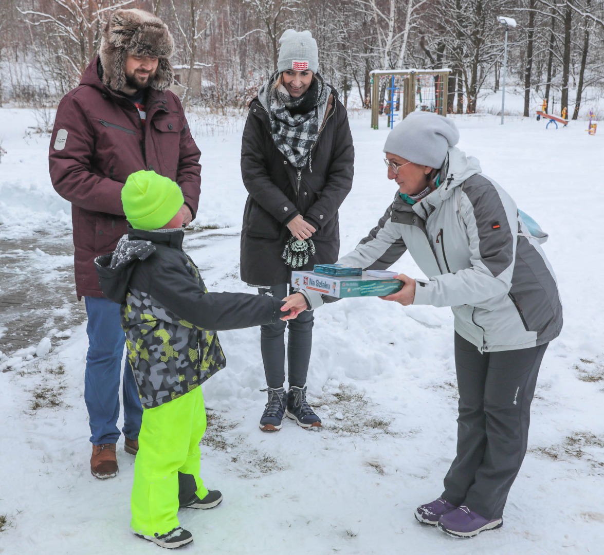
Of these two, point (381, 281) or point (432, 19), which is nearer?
point (381, 281)

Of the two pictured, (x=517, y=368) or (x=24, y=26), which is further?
(x=24, y=26)

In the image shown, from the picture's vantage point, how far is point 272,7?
25.0 m

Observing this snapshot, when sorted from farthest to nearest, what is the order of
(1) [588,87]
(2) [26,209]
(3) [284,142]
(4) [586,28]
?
(1) [588,87] → (4) [586,28] → (2) [26,209] → (3) [284,142]

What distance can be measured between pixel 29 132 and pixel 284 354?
17625 millimetres

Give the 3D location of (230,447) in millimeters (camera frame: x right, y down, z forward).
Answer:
(-421, 994, 3334)

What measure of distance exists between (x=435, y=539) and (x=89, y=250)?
2.14 meters

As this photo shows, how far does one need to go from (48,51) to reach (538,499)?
34.1 m

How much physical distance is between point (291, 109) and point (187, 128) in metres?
0.61

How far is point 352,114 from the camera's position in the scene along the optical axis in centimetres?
2662

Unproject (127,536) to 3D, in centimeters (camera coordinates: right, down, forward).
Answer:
(-75, 111, 244)

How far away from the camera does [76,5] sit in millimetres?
12781

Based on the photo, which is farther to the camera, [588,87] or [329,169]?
[588,87]

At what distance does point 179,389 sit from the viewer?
237 cm

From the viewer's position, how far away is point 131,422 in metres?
3.17

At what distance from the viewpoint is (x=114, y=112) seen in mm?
2844

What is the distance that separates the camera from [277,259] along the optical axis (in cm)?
346

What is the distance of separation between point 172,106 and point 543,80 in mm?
41380

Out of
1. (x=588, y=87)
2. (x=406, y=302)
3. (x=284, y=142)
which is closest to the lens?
(x=406, y=302)

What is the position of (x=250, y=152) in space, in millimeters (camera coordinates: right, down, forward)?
(-312, -750, 3430)

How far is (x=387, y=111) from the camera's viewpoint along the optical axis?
2556 centimetres

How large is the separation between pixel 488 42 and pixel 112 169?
30935 mm

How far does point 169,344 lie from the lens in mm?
2357
